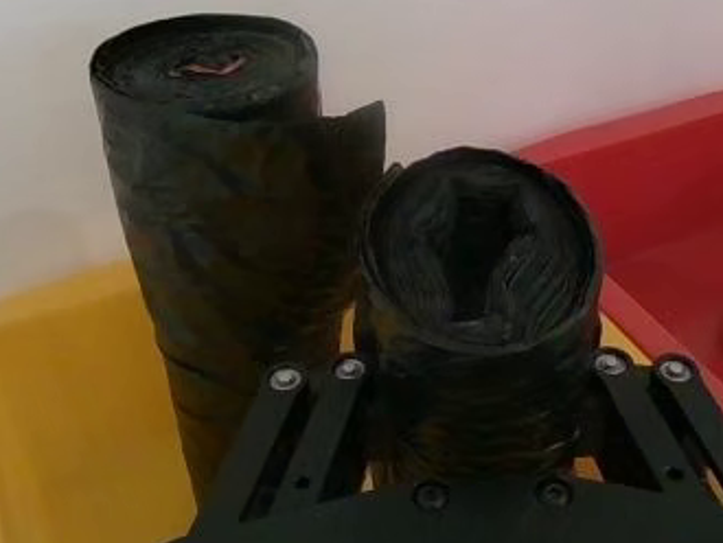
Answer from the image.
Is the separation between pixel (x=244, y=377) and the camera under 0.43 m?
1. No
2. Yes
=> 2
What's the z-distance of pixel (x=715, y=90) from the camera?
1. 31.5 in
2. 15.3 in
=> 2
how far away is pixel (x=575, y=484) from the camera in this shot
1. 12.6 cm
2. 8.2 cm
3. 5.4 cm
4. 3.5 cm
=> 1
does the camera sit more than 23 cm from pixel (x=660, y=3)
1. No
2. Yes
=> 2
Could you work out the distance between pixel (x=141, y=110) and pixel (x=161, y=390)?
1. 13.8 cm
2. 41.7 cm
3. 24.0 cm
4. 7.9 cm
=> 1
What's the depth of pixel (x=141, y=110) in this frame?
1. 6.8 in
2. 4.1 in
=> 1
